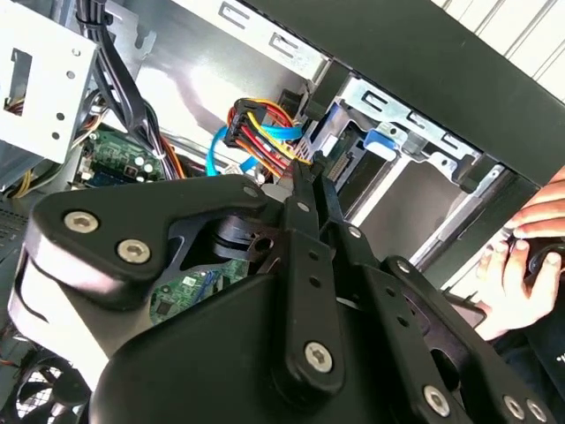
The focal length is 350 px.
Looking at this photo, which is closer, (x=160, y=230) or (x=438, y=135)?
(x=160, y=230)

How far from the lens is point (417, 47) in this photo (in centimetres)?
14.1

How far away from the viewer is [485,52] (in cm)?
14.4

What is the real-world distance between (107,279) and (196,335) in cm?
1.9

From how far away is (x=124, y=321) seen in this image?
0.220ft

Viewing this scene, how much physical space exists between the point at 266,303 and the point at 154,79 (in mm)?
281

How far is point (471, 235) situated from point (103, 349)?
7.48 inches

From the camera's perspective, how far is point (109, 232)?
71mm

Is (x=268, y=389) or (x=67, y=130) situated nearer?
(x=268, y=389)

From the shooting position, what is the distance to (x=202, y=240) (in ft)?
0.35

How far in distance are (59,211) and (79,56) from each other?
10.5 cm

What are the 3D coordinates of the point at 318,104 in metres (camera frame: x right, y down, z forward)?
(0.016, -0.046, 0.154)

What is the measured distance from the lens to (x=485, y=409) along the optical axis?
0.08 meters

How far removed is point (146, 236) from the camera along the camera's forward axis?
7.5 centimetres

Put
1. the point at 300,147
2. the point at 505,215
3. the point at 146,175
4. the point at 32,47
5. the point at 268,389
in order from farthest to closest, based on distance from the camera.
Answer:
the point at 146,175 → the point at 300,147 → the point at 505,215 → the point at 32,47 → the point at 268,389

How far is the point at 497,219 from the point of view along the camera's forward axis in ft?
0.62

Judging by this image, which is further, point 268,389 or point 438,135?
point 438,135

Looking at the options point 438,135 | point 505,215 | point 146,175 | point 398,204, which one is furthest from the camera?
point 146,175

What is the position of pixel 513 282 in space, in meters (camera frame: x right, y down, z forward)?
(0.268, 0.084, 0.400)

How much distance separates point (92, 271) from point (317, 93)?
11.9cm

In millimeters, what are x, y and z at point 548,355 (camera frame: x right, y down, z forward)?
(388, 211, 502)

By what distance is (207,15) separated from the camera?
0.13 m

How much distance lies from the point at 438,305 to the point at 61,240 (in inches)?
3.93
